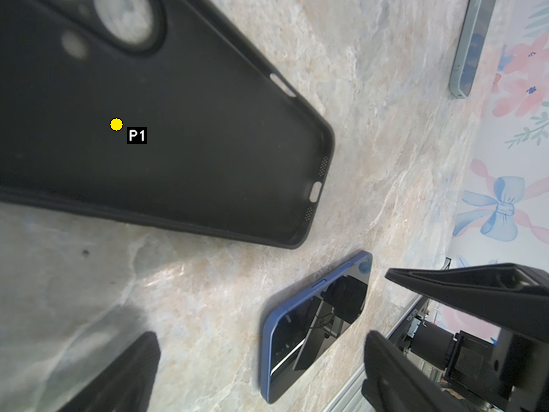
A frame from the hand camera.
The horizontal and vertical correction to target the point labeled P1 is 46 mm left and 78 mm up.
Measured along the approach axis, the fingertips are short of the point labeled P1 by 19 mm.
